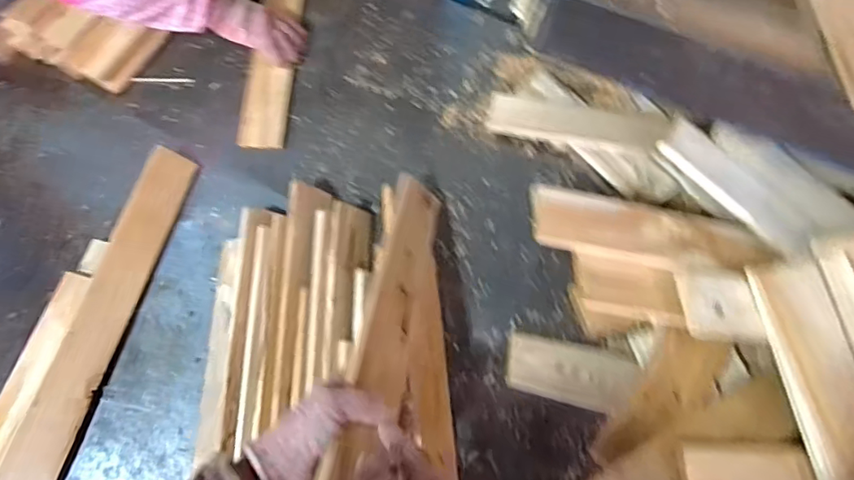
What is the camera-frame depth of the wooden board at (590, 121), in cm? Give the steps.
Edge pixels: (486, 113), (668, 136)
True size across the view: about 28.9 cm
Apparent size = sqrt((668 - 486)^2 + (136 - 113)^2) = 183 px
Focal length: about 530 px
Depth = focal length * true size / apparent size = 530 * 28.9 / 183 = 83.7 cm
